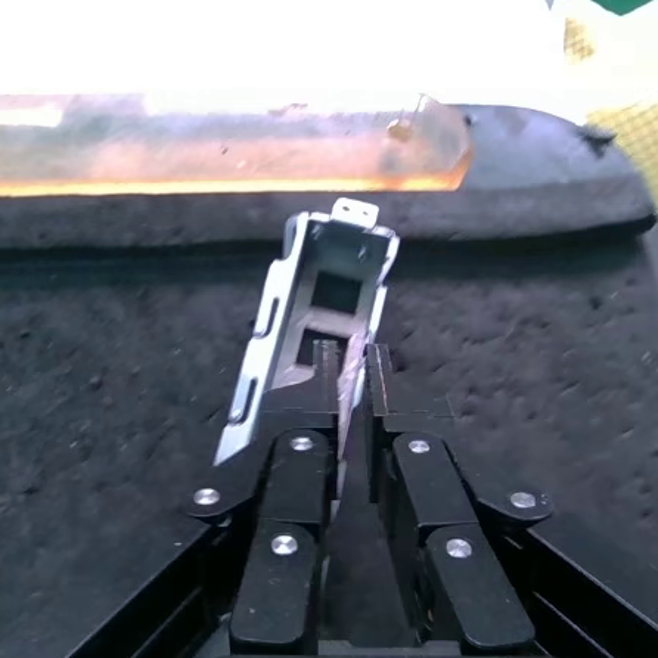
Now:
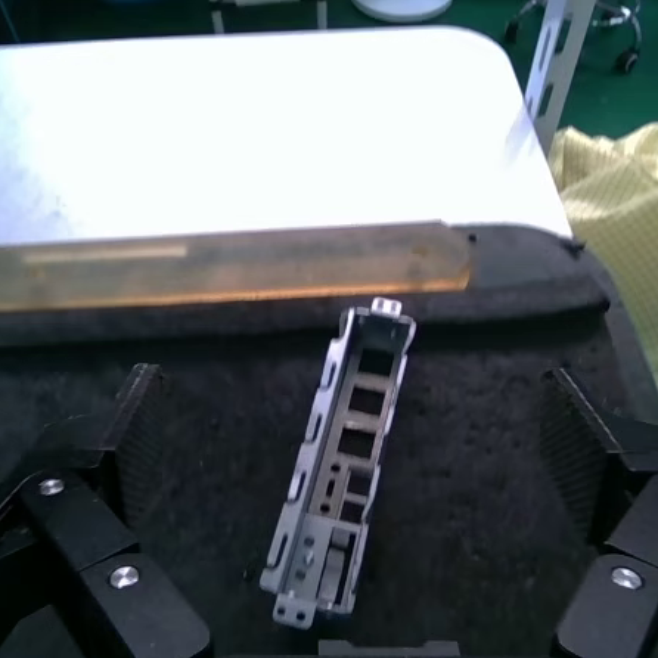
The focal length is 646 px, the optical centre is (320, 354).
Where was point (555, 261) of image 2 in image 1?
[575, 158]
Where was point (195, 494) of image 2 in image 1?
[62, 495]
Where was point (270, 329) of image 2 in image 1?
[182, 240]
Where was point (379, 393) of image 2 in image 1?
[341, 338]
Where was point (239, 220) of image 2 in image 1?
[141, 79]
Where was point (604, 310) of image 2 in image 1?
[646, 228]
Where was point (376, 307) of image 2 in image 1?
[340, 211]
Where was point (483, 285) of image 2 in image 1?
[485, 186]
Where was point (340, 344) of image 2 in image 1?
[286, 265]
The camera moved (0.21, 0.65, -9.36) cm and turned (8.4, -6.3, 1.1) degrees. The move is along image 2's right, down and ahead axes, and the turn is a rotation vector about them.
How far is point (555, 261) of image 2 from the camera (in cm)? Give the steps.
In image 1: (575, 158)
Lens distortion: small
Without the rotation = (575, 158) rotated by (-8.4, 6.3, -1.1) degrees = (648, 245)
Parallax in x = 648 − 555 = 93 px
Pixels from centre = 648 − 320 = 328 px
Depth = (focal length × move right − pixels from centre × move ahead) / parallax = (646 × 0.21 − 328 × (-9.36)) / 93 = (135.66 − (-3070.08)) / 93 = 3205.74 / 93 = 34.5 cm
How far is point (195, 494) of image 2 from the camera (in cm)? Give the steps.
In image 1: (62, 495)
Lens distortion: small
Without the rotation = (62, 495) rotated by (-8.4, 6.3, -1.1) degrees = (136, 595)
Parallax in y = 595 − 494 = 101 px
Pixels from centre = 595 − 354 = 241 px
Depth = (focal length × move down − pixels from centre × move ahead) / parallax = (646 × 0.65 − 241 × (-9.36)) / 101 = (419.9 − (-2255.76)) / 101 = 2675.66 / 101 = 26.5 cm
